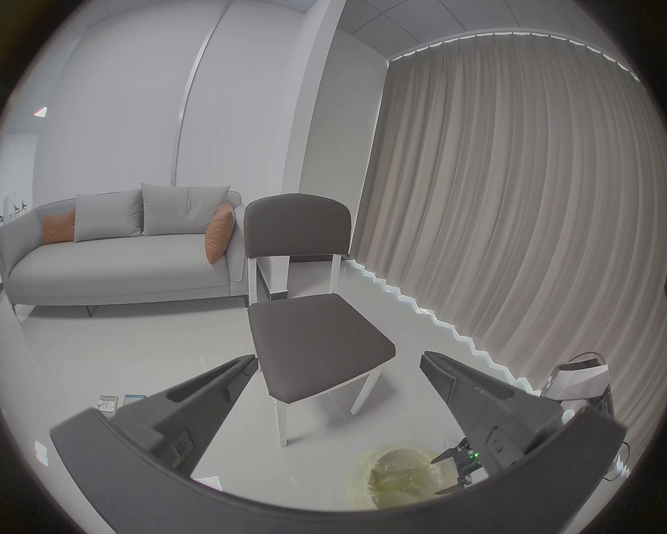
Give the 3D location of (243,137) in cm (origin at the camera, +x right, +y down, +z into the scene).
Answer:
(-79.9, -115.3, 127.0)

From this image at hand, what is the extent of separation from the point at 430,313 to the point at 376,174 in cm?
166.6

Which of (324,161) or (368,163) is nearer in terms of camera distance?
(324,161)

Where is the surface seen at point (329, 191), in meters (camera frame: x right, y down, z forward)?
(-0.049, -0.875, 1.972)

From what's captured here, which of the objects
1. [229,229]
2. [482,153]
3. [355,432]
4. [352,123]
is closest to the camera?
[355,432]

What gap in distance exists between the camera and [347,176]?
200.0cm

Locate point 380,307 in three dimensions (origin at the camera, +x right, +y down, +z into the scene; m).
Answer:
(0.418, 0.349, 1.564)

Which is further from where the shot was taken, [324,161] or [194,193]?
[324,161]

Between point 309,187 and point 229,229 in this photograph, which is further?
point 309,187

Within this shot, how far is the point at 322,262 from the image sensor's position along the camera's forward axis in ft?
7.580

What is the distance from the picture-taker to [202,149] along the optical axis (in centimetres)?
115.2

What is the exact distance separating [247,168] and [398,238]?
1641 millimetres

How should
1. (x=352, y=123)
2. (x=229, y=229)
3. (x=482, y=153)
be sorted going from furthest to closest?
(x=352, y=123)
(x=482, y=153)
(x=229, y=229)

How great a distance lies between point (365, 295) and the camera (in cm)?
172.7

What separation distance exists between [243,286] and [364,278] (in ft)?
4.487

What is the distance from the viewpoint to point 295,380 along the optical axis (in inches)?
13.83

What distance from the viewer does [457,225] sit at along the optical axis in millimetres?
1295

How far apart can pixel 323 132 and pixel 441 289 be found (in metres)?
1.954

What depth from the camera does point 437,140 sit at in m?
1.337

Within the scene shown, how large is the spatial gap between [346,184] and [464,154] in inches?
51.37

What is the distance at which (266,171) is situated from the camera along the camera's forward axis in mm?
1224

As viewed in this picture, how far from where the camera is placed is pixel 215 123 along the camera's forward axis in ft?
3.611

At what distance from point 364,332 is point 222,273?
34.66 inches
